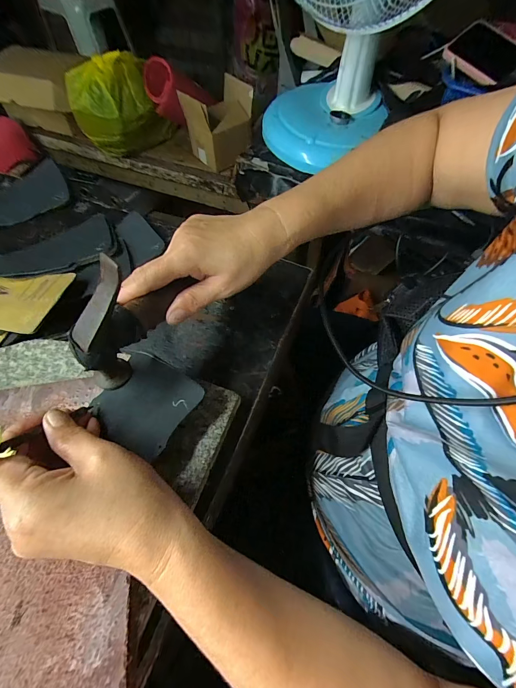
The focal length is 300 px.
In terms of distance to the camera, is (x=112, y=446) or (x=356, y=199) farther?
(x=356, y=199)

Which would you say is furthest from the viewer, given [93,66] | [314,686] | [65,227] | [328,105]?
[93,66]

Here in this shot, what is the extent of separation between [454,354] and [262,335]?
176mm

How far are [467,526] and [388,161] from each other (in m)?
0.29

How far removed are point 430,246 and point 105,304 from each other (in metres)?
0.56

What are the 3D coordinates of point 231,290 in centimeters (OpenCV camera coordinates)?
(-2.2, -4.5, 25.3)

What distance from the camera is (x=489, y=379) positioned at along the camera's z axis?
0.20m

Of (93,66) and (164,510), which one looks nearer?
(164,510)

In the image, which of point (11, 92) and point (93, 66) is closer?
point (93, 66)

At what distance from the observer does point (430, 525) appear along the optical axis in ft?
0.62

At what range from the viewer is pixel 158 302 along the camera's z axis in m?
0.24

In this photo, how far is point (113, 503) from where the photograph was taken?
16.9 centimetres

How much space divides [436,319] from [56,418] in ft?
0.94

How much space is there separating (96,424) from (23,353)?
5.53 inches

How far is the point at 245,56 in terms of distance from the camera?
158.5 centimetres

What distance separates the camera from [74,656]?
0.18 m

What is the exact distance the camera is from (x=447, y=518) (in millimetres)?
183

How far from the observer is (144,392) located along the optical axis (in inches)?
10.19

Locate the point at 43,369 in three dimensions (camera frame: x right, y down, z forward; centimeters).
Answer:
(-21.1, 2.5, 29.8)

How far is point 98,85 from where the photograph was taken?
797 mm

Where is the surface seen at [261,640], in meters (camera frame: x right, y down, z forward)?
(0.002, 0.161, 0.165)

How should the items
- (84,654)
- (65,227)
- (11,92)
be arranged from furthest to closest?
1. (11,92)
2. (65,227)
3. (84,654)
